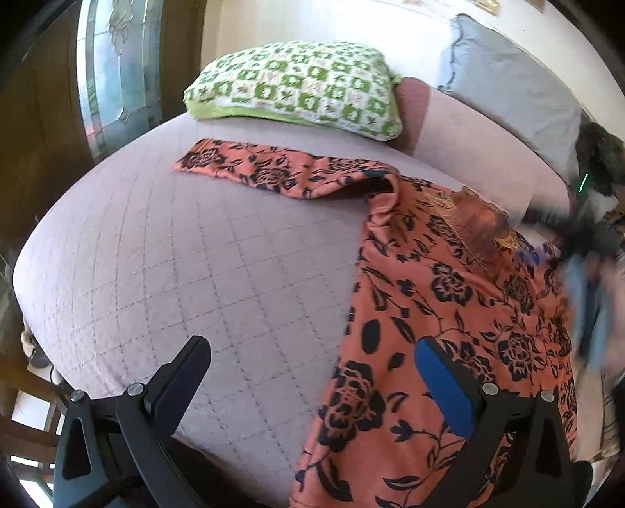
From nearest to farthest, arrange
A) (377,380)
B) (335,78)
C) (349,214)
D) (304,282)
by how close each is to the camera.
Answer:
(377,380) → (304,282) → (349,214) → (335,78)

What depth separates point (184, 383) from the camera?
0.08 metres

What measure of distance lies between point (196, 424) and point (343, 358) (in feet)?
0.41

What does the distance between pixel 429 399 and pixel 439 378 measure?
118 millimetres

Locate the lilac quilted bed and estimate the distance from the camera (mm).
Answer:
(195, 254), 222 mm

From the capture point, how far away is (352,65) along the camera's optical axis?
410 mm

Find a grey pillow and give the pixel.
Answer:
[508, 78]

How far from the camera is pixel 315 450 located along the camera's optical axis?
0.426ft

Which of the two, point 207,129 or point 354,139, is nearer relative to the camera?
point 207,129

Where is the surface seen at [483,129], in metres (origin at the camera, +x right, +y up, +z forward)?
(0.500, 0.398, 0.479)

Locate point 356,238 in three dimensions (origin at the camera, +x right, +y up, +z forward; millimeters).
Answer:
(53, 33, 284)

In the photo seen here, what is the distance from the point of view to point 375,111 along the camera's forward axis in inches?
17.27

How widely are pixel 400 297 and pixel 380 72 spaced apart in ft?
1.84

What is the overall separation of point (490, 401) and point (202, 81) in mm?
646

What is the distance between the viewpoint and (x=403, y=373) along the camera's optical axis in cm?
17.6

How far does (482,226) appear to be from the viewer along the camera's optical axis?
1.232 feet

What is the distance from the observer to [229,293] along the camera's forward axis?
0.667 ft

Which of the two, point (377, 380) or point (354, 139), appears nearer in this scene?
point (377, 380)

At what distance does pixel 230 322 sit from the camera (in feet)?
0.61

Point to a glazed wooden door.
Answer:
(113, 70)
